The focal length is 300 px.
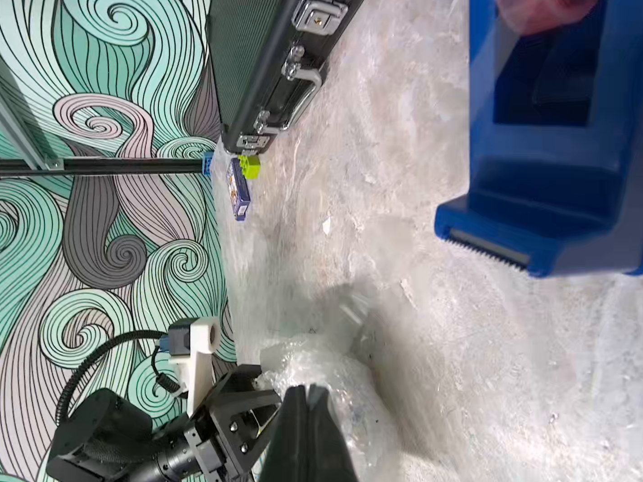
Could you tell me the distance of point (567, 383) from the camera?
15.5cm

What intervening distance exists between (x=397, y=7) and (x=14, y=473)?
0.942 meters

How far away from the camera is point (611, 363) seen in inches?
5.57

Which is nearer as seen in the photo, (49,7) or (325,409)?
(325,409)

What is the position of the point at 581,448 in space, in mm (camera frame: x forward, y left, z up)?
(153, -120, -90)

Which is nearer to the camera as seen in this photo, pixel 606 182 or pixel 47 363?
pixel 606 182

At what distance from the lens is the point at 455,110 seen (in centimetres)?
19.0

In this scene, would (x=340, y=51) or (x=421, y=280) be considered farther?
(x=340, y=51)

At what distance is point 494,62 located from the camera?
114 millimetres

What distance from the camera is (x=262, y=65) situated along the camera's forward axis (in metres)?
0.286

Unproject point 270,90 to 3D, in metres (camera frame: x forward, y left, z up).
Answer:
(0.307, 0.053, 0.146)

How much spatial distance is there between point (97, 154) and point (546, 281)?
883 millimetres

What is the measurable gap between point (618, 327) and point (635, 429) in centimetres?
3.9

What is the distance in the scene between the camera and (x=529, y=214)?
0.111 metres

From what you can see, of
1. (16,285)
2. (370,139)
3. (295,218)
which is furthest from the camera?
(16,285)

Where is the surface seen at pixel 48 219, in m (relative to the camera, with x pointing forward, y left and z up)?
(0.655, 0.628, 0.047)

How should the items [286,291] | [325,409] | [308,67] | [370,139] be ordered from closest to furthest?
[325,409], [370,139], [308,67], [286,291]

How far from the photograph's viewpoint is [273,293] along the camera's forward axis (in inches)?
18.00

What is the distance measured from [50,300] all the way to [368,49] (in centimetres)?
79.0

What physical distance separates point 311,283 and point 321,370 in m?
0.116

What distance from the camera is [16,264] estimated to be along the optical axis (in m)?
0.612

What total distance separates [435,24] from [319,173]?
0.526ft

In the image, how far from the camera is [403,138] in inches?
8.88
